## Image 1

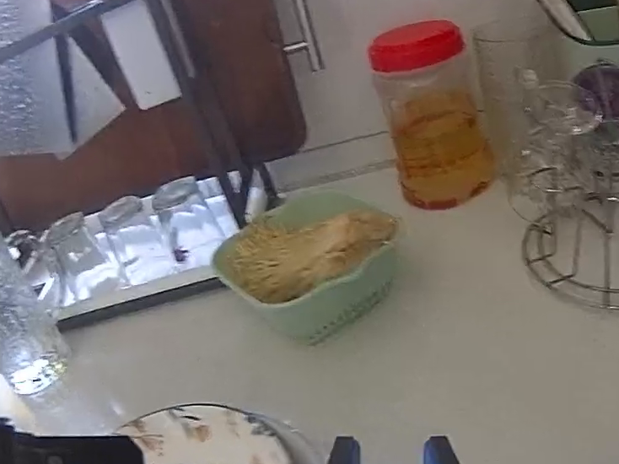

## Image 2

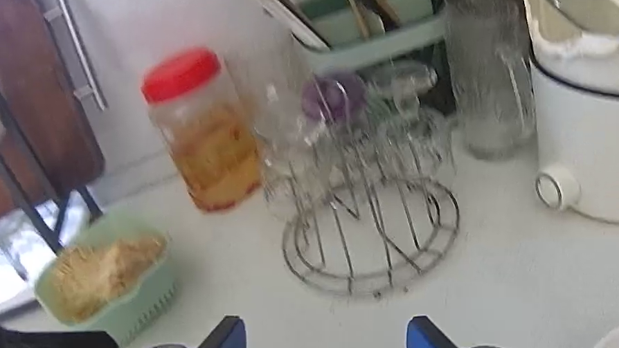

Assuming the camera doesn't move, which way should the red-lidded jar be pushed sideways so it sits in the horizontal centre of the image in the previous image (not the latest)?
left
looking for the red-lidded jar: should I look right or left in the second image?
left
